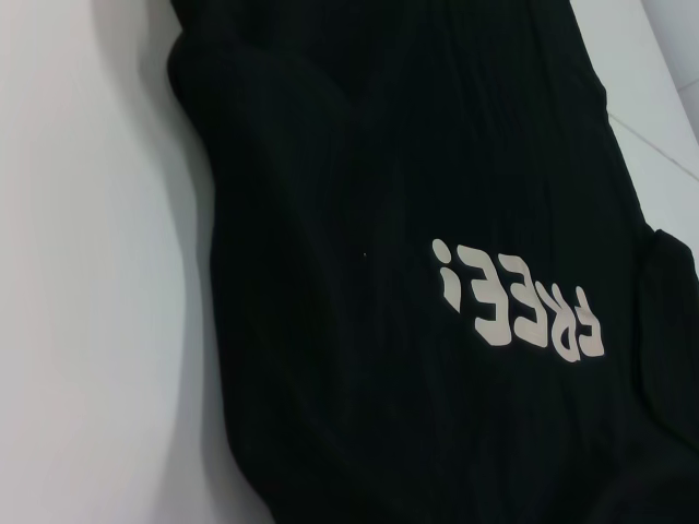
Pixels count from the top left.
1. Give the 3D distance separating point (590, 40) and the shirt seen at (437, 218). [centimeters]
About 44.7 centimeters apart.
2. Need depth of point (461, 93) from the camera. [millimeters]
Its depth is about 398 millimeters.
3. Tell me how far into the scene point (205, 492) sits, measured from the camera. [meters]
That's 0.188 meters.
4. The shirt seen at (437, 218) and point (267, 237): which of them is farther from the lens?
The shirt seen at (437, 218) is further away.
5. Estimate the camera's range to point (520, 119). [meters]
Around 0.450 meters.
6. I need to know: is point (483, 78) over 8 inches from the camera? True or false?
true
